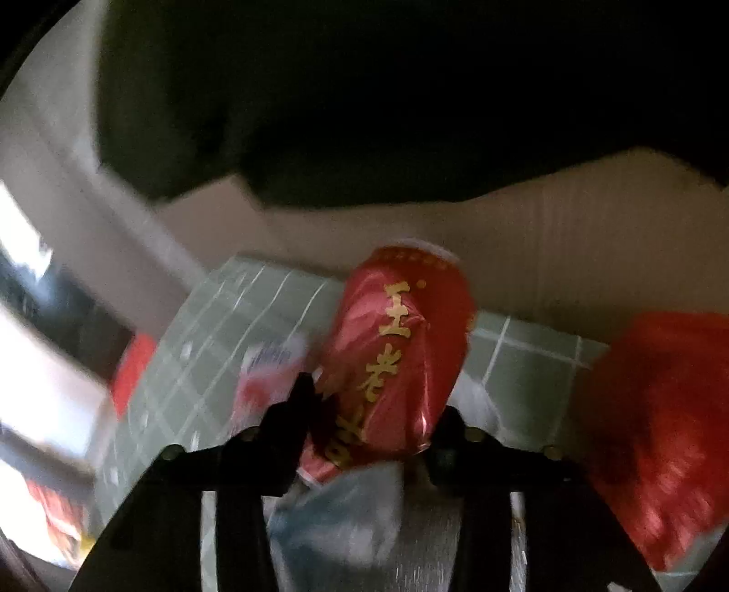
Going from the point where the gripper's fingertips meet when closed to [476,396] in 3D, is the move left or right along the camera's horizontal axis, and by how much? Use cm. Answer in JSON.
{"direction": "right", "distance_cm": 5.6}

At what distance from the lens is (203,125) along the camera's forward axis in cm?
12.4

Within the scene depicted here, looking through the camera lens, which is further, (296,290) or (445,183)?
(296,290)

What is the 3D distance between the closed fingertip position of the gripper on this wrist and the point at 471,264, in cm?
8.0

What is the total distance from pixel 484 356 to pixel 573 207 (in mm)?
89

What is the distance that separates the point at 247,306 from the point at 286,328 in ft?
0.21

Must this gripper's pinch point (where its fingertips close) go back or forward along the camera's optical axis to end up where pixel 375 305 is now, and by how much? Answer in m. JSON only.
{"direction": "back", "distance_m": 0.034}

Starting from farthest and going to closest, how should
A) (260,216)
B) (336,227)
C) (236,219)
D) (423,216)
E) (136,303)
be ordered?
1. (136,303)
2. (236,219)
3. (260,216)
4. (336,227)
5. (423,216)

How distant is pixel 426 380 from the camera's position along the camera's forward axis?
8.2cm

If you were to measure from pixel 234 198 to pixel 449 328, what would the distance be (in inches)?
8.36

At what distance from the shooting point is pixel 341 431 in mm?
89

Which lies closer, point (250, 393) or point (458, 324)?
point (458, 324)

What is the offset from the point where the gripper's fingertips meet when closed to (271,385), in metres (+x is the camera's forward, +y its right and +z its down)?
(0.021, -0.053, 0.008)

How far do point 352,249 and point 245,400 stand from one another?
118mm

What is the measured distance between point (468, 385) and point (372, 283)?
0.252ft

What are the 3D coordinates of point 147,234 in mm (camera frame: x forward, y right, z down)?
(476, -481, -166)

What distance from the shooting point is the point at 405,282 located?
0.302 feet

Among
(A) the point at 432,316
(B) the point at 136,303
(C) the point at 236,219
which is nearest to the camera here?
(A) the point at 432,316

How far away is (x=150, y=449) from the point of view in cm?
18.6

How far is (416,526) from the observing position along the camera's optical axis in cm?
10.0

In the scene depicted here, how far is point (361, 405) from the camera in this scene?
0.284 feet

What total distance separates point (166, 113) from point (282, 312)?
0.607ft

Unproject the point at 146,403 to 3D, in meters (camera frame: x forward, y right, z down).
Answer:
(0.224, -0.234, 0.104)

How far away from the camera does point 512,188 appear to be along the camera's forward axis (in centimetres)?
8.7

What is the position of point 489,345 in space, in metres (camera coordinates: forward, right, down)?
(0.141, 0.069, 0.020)

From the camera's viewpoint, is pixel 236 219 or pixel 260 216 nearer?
pixel 260 216

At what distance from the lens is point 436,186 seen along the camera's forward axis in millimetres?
96
